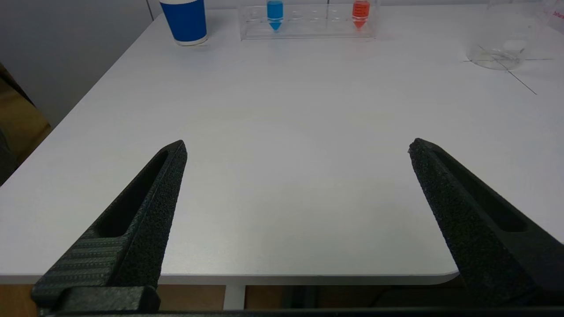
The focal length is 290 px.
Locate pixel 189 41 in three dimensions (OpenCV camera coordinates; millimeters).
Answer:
(-156, -200, 491)

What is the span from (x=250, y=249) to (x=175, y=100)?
0.823 feet

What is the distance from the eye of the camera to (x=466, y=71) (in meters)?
0.420

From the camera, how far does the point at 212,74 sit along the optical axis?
1.419ft

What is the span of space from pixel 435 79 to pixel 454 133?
4.58 inches

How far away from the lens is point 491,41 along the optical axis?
42.0cm

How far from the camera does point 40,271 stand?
22.0 centimetres

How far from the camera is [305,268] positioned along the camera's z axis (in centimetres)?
21.8

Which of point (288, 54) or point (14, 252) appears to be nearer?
point (14, 252)

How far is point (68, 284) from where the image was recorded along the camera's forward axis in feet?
0.208

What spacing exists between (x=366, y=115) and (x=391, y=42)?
0.214m

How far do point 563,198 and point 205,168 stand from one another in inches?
13.55

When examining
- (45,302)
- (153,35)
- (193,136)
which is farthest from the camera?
(153,35)

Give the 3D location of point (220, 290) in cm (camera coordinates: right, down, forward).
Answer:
(-5.0, 11.4, 23.9)

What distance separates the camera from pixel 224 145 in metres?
0.323

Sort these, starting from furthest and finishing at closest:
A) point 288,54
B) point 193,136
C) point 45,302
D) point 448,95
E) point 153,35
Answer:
point 153,35 > point 288,54 > point 448,95 > point 193,136 > point 45,302

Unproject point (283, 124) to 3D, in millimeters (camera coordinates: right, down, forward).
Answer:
(6, -39, 346)

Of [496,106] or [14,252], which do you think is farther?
[496,106]

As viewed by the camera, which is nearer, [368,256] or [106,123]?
[368,256]

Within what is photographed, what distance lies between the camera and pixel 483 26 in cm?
42.6

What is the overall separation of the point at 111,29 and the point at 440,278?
0.821 m

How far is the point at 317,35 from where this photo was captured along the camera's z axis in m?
0.506

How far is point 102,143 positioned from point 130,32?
491 millimetres
